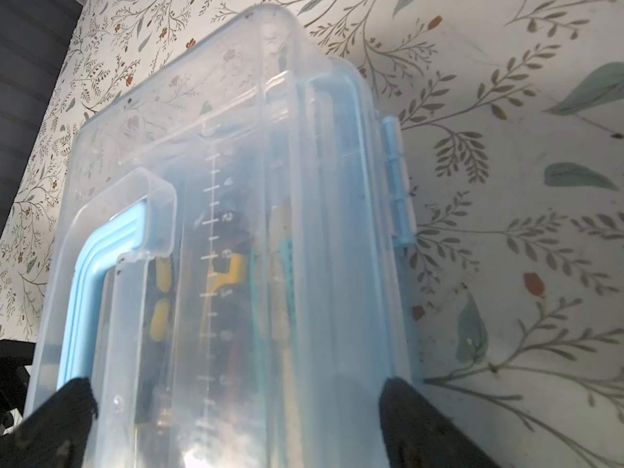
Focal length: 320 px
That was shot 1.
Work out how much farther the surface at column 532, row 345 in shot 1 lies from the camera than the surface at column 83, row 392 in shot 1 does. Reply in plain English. The gap is 9.1 cm.
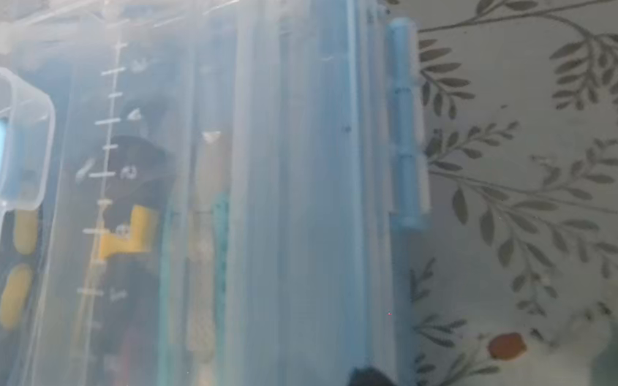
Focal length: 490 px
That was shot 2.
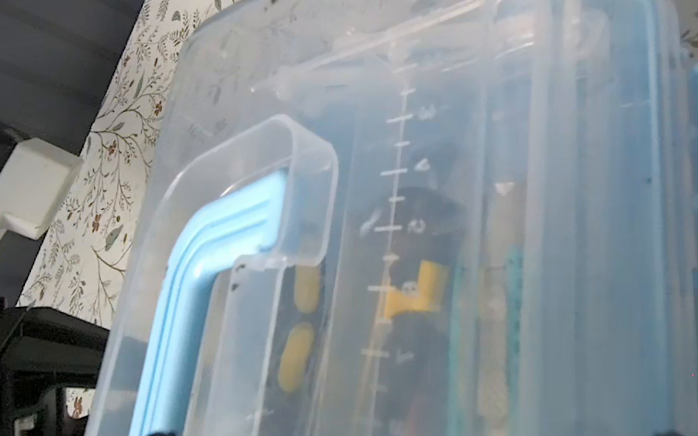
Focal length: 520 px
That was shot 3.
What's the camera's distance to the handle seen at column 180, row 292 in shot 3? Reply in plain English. Roughly 18.7 cm.
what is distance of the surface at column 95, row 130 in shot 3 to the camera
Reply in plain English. Roughly 63.0 cm from the viewpoint.
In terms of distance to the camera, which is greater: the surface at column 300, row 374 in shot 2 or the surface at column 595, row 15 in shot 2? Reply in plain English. My answer is the surface at column 595, row 15 in shot 2.
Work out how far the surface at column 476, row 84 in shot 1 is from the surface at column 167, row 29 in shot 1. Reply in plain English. Around 34.9 cm, point to point.
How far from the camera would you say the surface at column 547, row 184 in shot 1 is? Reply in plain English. 17.7 cm.
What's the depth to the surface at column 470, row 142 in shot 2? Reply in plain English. Estimated at 19.6 cm.
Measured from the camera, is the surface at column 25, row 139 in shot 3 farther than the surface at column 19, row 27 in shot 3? no
